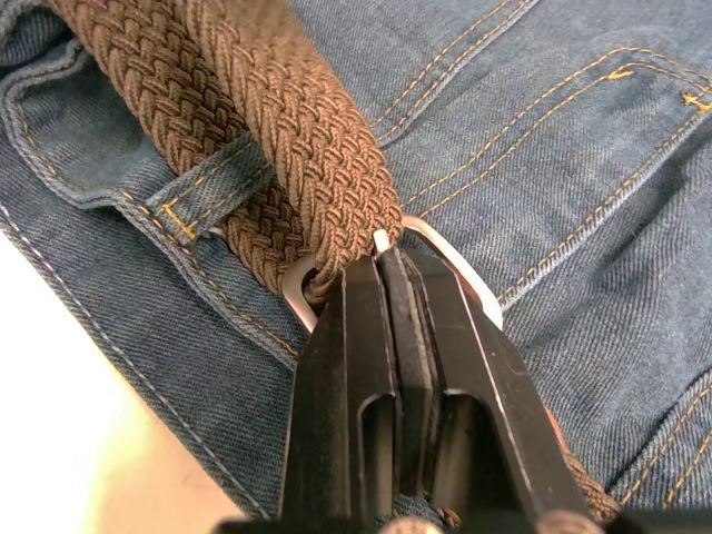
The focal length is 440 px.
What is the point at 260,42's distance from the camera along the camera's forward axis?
3.75 inches

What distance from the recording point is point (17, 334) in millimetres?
108

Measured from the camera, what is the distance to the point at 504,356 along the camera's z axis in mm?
64

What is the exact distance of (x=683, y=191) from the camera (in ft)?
0.39

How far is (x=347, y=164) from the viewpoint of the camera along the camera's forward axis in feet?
0.30

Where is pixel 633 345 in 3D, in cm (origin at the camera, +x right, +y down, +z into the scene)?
(6.6, 2.0, 10.2)

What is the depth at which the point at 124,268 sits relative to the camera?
4.51 inches

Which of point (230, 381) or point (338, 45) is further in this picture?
point (338, 45)

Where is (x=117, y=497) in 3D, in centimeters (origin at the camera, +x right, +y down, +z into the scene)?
(-5.3, 5.3, 9.8)

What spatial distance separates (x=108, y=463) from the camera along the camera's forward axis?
10.0 centimetres

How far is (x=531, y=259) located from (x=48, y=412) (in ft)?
0.40

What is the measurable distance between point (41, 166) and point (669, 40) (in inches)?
8.14

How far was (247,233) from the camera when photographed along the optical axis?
10.8 centimetres

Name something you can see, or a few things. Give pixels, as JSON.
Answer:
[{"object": "silver buckle", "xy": [451, 260]}]

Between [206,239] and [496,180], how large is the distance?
0.08 m

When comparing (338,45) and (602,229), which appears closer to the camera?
(602,229)

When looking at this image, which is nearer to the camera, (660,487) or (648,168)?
(660,487)

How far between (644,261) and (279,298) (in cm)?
9.4
